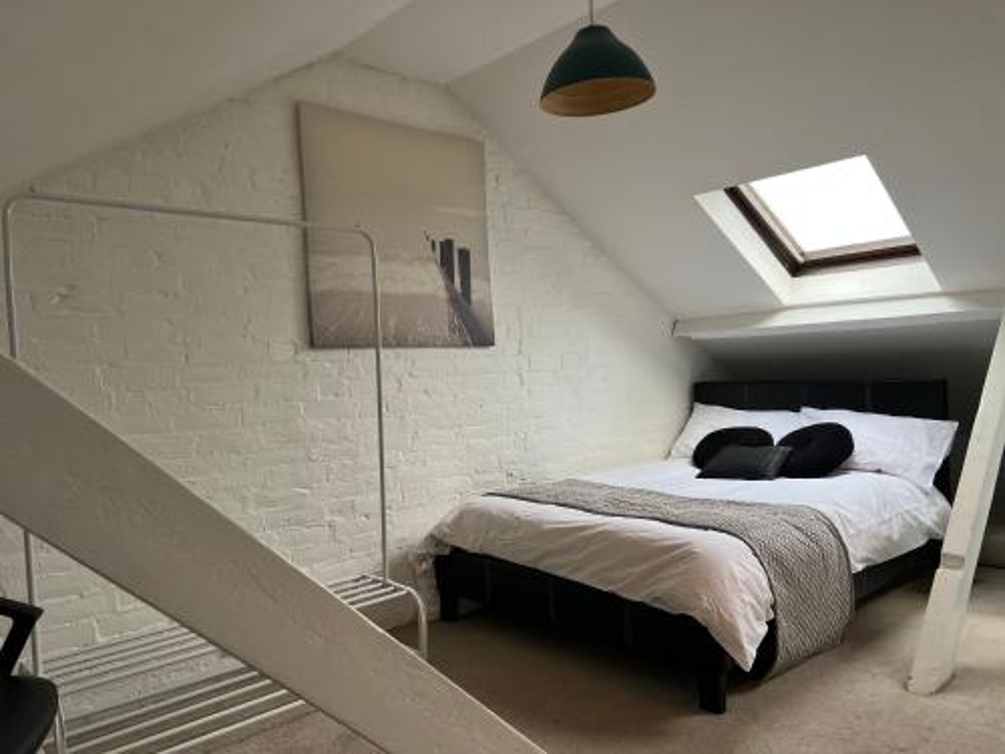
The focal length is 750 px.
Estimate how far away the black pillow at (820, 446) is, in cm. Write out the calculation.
Edge pixels: (777, 445), (854, 445)
Actual span ≈ 36.2 cm
Span in the image = 854 - 777 = 77 px
Depth = focal length · actual span / span in the image = 750 · 36.2 / 77 = 352.6 cm
